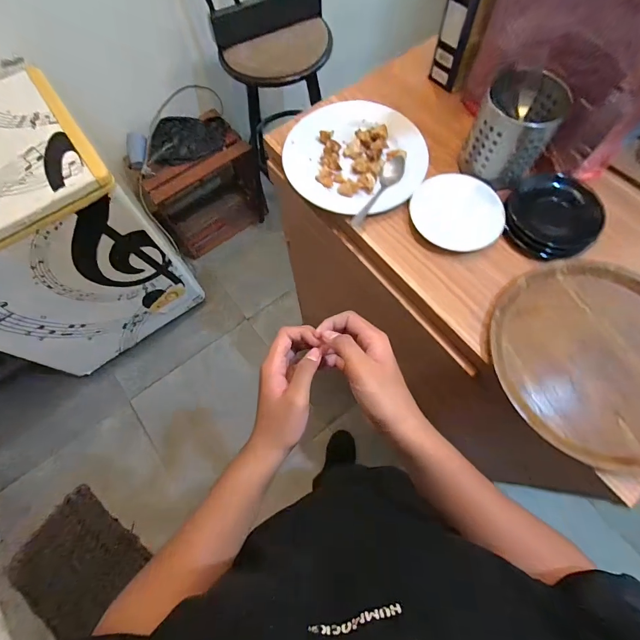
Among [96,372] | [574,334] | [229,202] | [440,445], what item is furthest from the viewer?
[229,202]

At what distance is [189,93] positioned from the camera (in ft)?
4.69

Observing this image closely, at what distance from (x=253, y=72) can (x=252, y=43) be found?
7.8cm

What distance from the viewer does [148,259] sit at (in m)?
1.20

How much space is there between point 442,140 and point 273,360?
0.64 metres

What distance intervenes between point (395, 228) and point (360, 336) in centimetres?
28.4

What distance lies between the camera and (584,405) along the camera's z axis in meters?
0.47

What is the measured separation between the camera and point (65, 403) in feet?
4.87

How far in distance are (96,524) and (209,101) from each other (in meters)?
1.74

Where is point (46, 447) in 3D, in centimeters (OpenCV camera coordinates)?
(-113.4, 52.9, 145.8)

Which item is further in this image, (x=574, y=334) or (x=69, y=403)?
(x=69, y=403)

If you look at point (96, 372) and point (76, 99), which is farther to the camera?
point (76, 99)

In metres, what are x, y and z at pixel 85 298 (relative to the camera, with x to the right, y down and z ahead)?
(-0.791, -0.071, 1.186)

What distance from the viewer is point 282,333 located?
39.2cm

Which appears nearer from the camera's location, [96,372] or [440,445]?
[440,445]

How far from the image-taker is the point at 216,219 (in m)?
1.74

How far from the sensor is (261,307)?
1.65 metres

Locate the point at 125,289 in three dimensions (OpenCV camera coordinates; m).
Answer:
(-0.686, -0.109, 1.241)

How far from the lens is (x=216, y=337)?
5.332 ft

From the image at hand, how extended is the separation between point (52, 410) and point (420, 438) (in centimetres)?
170.0

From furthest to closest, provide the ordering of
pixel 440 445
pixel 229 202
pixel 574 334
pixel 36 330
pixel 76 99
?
1. pixel 76 99
2. pixel 229 202
3. pixel 36 330
4. pixel 574 334
5. pixel 440 445

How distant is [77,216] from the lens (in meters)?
0.92

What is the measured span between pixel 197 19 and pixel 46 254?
3.235 ft
